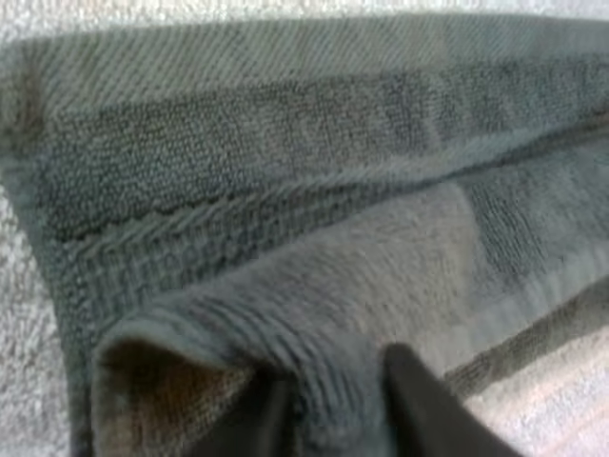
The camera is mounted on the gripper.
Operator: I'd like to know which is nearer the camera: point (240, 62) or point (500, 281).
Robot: Comparing point (240, 62) and point (500, 281), the smaller distance from the camera belongs to point (240, 62).
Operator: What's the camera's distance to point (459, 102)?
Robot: Point (459, 102) is at a depth of 0.155 meters.
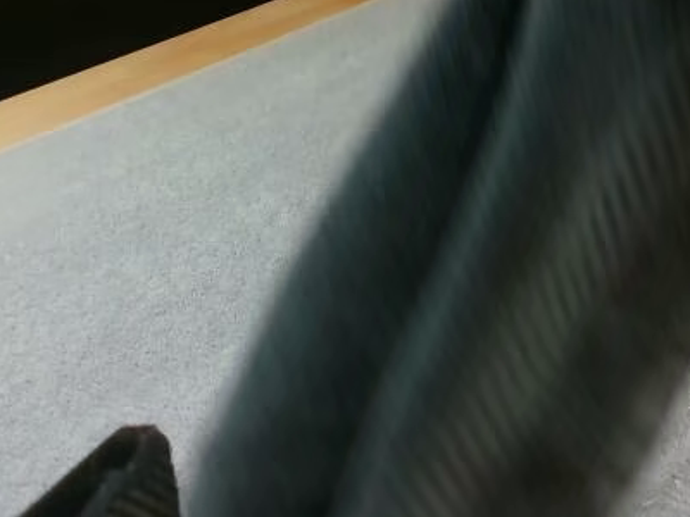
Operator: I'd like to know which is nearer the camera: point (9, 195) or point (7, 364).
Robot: Comparing point (9, 195) and point (7, 364), the smaller distance from the camera belongs to point (7, 364).
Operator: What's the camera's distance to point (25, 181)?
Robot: Point (25, 181) is at a depth of 0.652 meters.
